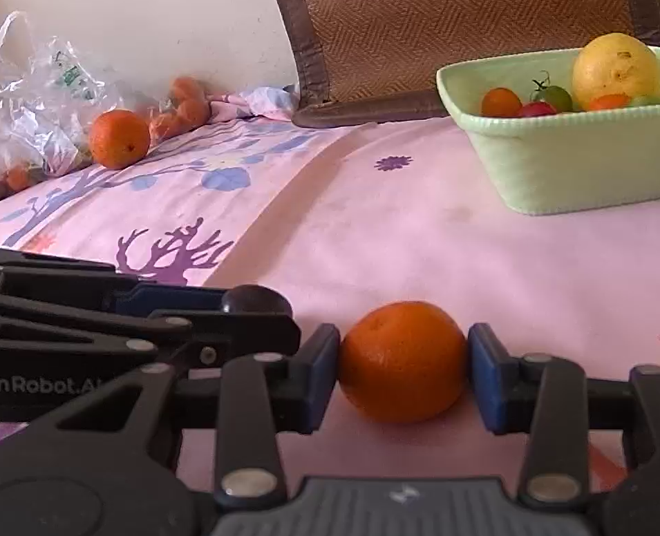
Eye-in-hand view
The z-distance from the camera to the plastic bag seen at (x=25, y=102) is 57.3 cm.
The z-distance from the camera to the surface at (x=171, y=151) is 52.5 cm.
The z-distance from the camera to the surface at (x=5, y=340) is 10.6 cm.
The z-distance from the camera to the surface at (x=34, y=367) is 10.0 cm.
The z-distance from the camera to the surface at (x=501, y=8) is 42.4 cm.
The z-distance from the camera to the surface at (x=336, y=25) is 50.5 cm.
